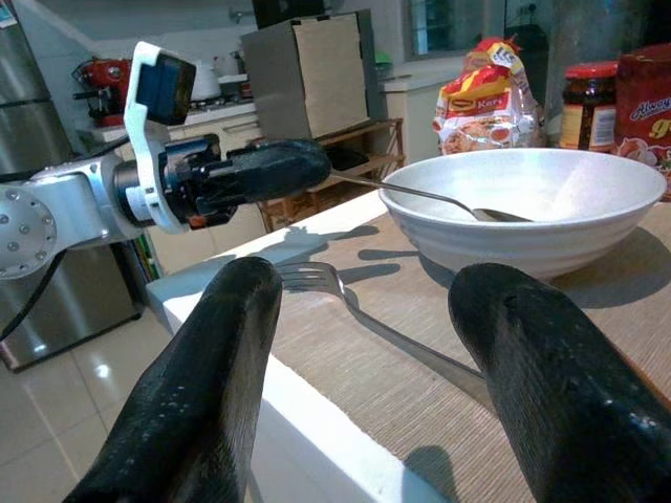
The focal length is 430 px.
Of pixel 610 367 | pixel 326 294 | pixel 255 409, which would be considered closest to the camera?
pixel 610 367

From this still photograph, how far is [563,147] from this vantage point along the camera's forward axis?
1.507 ft

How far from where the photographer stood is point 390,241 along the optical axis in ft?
1.181

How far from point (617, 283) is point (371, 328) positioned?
5.91 inches

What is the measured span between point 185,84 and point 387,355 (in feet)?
0.649

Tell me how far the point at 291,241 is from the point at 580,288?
23.7cm

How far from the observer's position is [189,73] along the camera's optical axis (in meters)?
0.257

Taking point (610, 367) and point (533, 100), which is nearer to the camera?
point (610, 367)

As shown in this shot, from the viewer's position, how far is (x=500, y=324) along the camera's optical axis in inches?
3.11

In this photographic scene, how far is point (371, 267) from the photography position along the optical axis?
0.320 meters

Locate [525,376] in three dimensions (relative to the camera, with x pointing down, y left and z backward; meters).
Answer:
(0.022, -0.033, -0.071)

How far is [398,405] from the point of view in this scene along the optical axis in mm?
192

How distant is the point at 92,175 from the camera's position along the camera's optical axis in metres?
0.267

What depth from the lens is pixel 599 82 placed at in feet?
1.371

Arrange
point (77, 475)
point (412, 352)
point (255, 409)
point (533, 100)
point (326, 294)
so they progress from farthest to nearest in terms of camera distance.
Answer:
point (77, 475) > point (533, 100) > point (326, 294) > point (412, 352) > point (255, 409)

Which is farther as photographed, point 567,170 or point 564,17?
point 564,17

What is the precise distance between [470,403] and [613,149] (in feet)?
1.064

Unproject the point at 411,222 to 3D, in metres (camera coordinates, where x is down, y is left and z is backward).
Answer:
(-0.012, -0.044, -0.237)

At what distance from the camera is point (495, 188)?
33.4cm

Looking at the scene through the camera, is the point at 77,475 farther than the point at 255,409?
Yes

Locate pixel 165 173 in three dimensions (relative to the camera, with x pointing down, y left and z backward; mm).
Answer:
(-44, 103, -260)

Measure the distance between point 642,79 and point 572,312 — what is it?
15.16 inches
